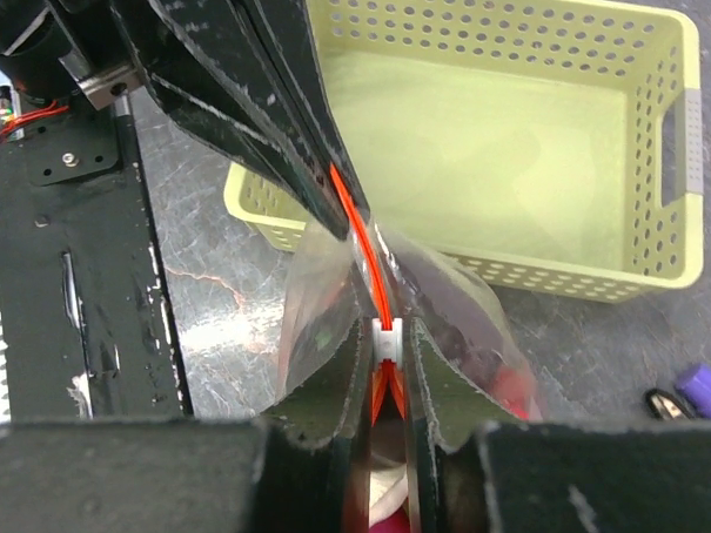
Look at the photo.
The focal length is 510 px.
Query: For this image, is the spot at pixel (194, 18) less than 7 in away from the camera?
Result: yes
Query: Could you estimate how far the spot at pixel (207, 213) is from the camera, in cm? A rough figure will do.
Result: 41
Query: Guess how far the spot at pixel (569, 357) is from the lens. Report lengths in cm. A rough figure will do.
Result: 36
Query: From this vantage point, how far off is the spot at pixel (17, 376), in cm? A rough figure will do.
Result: 37
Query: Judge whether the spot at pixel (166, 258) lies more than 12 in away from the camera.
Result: yes
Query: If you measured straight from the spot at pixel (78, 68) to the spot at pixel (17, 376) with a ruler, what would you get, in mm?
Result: 287
